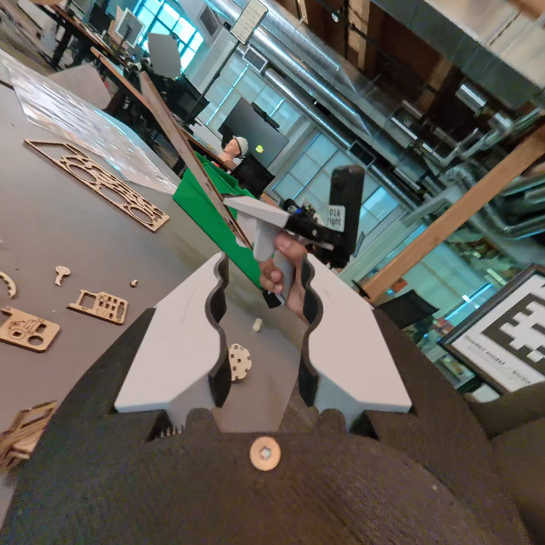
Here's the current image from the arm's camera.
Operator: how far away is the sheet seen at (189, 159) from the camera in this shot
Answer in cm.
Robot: 23.3 cm.
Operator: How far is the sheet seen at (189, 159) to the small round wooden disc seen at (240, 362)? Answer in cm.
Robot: 19.1 cm.
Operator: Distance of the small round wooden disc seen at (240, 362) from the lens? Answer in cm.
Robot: 23.6 cm.
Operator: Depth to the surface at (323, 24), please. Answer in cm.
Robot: 447.7 cm.
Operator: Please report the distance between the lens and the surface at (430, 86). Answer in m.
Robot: 3.422 m.
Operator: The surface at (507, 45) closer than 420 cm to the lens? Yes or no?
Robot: Yes.
